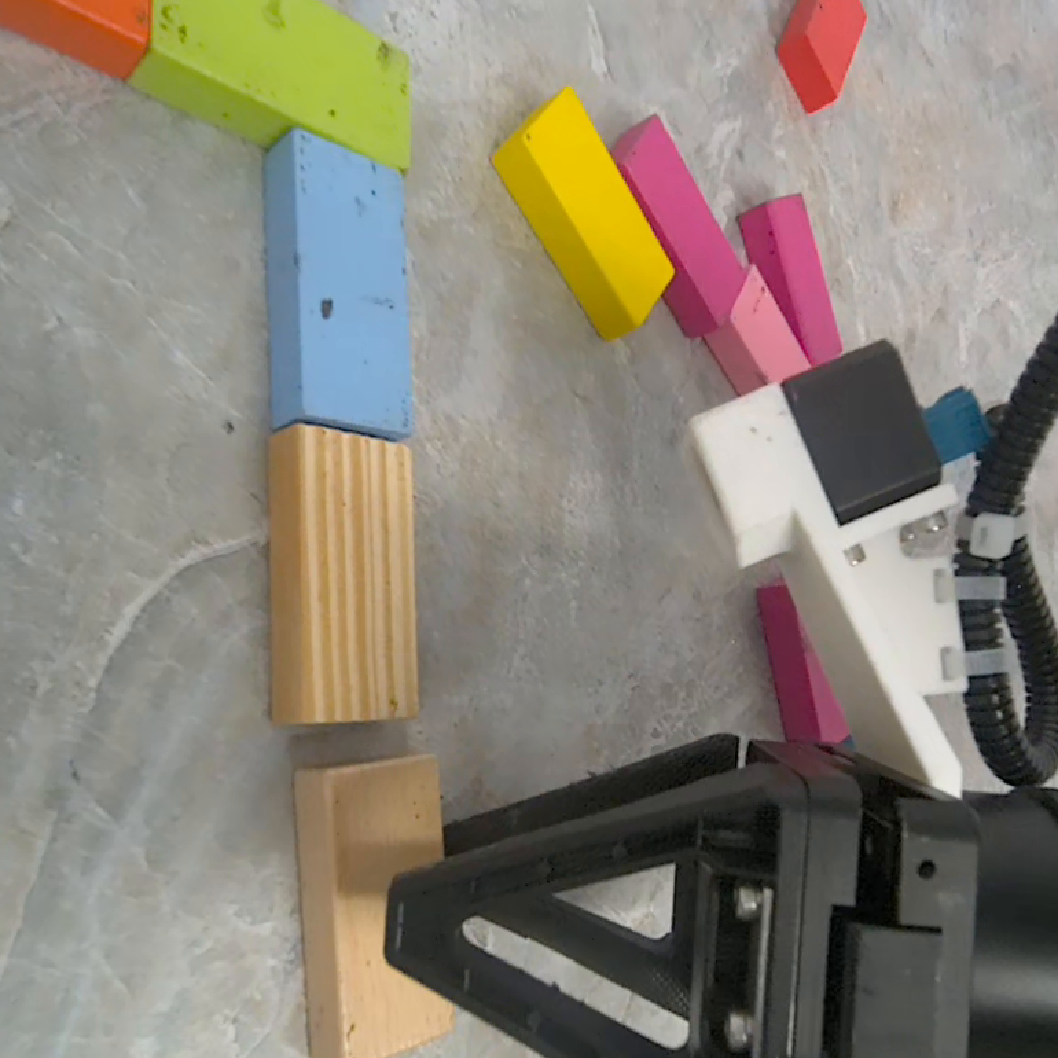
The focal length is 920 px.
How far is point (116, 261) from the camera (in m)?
0.180
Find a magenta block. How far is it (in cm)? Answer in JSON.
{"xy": [653, 168], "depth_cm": 28.1}
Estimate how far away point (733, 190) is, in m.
0.338
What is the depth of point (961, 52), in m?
0.514
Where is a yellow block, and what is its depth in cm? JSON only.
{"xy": [561, 173], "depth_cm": 25.1}
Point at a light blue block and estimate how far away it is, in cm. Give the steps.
Location: (333, 197)
Edges: (332, 143), (343, 427)
Apparent span = √((343 - 332)² + (427 - 143)²) = 284 px
Actual span ≈ 5.9 cm
Depth = focal length × actual span / apparent span = 920 × 5.9 / 284 = 19.1 cm
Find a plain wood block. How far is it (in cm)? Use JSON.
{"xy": [368, 831], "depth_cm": 19.3}
